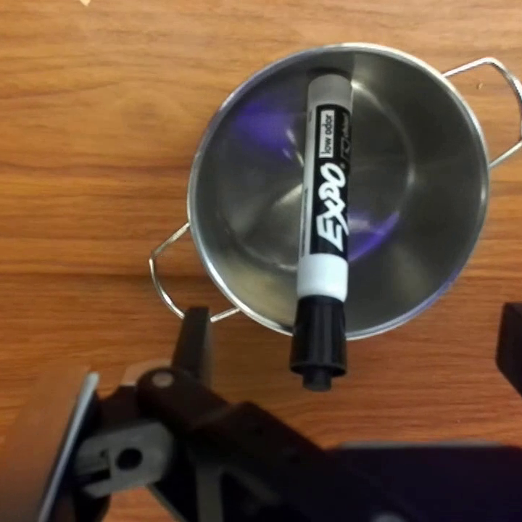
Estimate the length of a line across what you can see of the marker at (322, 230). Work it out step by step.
Real span ≈ 1.6 cm
Edges: (300, 230), (348, 231)
Span in pixels = √((348 - 300)² + (231 - 230)²) = 48 px
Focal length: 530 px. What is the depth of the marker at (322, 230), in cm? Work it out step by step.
Depth = focal length × real span / span in pixels = 530 × 1.6 / 48 = 17.7 cm
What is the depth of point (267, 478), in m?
0.082
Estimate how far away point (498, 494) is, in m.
0.086
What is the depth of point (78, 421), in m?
0.100
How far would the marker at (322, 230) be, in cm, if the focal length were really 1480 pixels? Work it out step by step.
Depth = focal length × real span / span in pixels = 1480 × 1.6 / 48 = 49.3 cm
